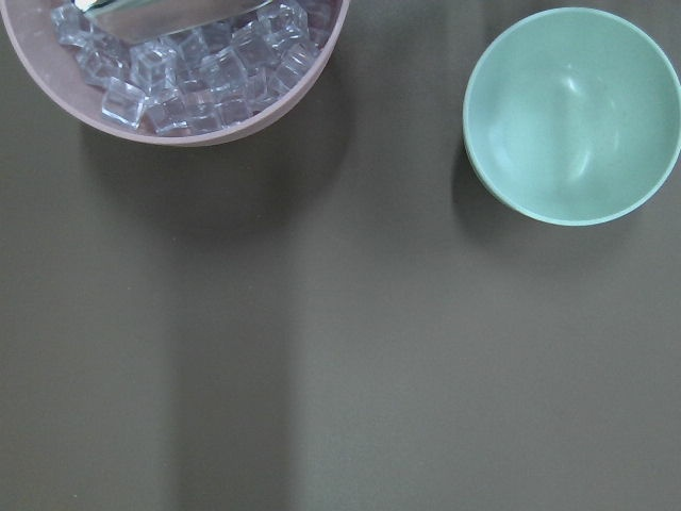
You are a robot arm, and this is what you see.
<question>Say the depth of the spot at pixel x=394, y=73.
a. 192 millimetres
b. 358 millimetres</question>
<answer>b</answer>
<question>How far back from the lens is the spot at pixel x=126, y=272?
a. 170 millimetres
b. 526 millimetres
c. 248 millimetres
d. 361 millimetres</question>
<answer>d</answer>
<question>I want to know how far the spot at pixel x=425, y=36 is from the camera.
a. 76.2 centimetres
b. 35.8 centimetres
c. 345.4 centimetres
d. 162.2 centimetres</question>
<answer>b</answer>
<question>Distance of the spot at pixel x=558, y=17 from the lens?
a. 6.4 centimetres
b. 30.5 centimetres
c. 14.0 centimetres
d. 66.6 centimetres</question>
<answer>b</answer>
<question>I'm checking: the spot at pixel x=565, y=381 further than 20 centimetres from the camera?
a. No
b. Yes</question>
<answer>b</answer>
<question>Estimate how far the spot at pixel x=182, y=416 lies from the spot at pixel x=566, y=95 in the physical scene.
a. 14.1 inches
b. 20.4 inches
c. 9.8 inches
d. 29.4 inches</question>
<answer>a</answer>
